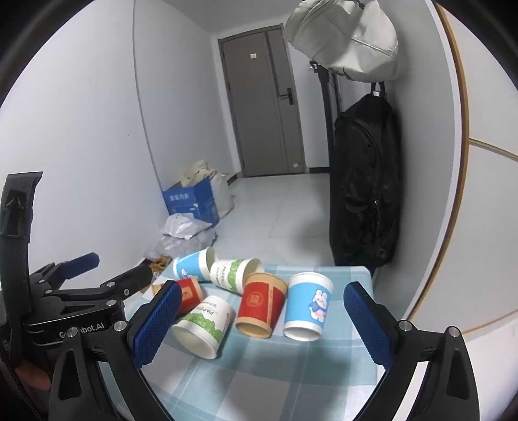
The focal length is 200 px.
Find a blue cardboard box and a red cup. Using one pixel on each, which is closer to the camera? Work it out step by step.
Blue cardboard box: at (197, 199), depth ≈ 133.9 cm
Red cup: at (265, 291), depth ≈ 28.1 cm
Depths: 28.1 < 133.9
Closer: red cup
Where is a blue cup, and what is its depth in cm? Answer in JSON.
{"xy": [310, 290], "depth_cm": 26.3}
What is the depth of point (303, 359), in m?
0.227
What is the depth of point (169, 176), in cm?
145.3
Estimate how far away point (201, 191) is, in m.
1.392
